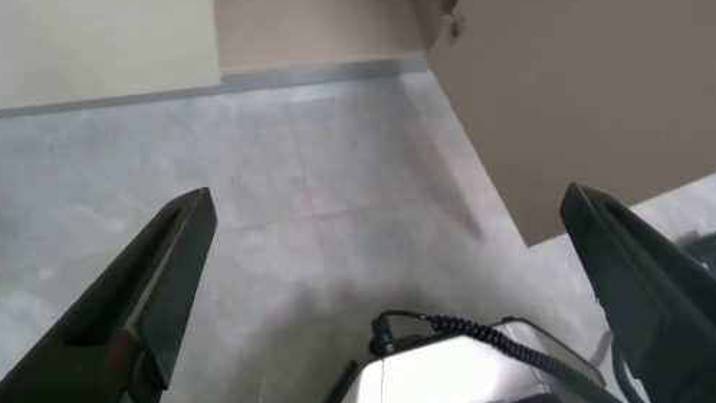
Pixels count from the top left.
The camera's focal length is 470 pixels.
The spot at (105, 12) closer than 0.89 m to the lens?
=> yep
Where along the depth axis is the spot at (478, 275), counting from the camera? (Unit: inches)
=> 33.9 in
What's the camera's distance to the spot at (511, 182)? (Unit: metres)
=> 0.755 m
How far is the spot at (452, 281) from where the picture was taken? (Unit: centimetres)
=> 84.6 cm
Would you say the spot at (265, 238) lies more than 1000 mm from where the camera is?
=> nope
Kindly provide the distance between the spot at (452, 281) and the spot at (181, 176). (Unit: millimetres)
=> 507 mm
